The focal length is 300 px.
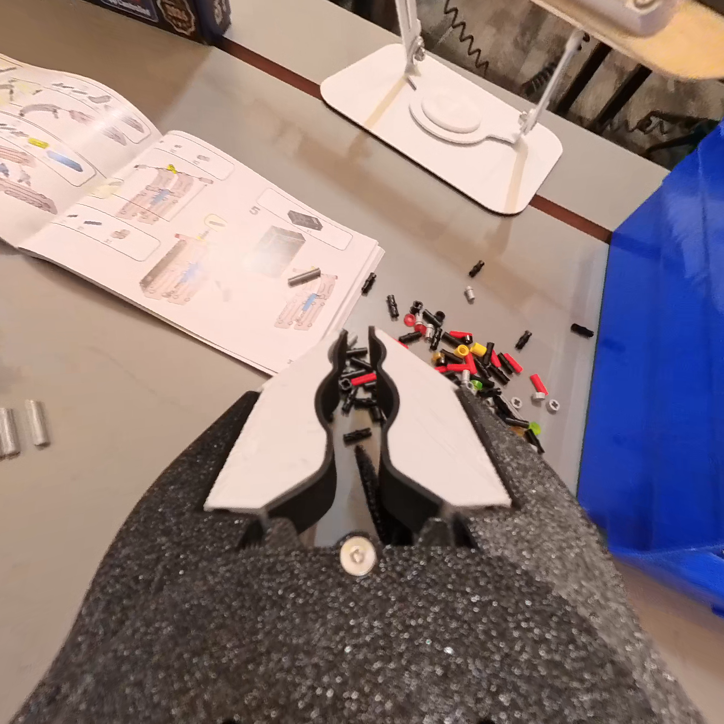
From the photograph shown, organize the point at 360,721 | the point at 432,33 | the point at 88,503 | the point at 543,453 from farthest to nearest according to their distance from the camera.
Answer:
the point at 432,33 > the point at 543,453 > the point at 88,503 > the point at 360,721

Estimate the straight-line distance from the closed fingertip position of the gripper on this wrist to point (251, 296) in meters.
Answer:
0.083

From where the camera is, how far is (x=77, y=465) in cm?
14.5

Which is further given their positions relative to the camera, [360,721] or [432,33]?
[432,33]

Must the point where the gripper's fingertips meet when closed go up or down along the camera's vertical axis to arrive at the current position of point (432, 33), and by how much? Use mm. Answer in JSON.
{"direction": "up", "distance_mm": 1950}

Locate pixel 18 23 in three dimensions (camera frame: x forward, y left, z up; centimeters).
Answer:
(25.0, 28.3, 27.9)

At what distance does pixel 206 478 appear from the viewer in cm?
6.9

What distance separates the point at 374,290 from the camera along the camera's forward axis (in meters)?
0.216

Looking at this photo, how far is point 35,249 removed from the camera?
0.556 ft

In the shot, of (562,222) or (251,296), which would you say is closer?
(251,296)

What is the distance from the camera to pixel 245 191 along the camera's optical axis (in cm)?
21.4

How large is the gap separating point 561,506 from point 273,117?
0.339 m

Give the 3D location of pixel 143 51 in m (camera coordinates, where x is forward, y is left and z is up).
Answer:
(0.267, 0.192, 0.273)

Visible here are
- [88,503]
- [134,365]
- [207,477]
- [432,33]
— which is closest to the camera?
[207,477]

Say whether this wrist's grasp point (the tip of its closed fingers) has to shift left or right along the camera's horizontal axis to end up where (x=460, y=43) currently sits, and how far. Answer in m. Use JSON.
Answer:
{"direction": "right", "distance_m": 0.595}

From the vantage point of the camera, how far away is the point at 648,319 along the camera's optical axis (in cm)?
19.1

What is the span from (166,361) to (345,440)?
111mm

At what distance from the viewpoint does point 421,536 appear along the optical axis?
0.190 feet

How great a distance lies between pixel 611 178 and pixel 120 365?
0.477 m

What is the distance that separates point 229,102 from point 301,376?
29.7 centimetres

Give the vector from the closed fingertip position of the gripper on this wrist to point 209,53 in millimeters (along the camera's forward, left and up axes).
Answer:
(131, 141, 272)

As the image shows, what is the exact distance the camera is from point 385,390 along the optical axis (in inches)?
4.09

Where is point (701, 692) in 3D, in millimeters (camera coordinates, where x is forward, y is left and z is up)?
(156, -175, -170)

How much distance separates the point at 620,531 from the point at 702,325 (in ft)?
0.363

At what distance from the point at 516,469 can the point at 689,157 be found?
31.3cm

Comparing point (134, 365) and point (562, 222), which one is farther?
point (562, 222)

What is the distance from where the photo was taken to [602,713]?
0.037 metres
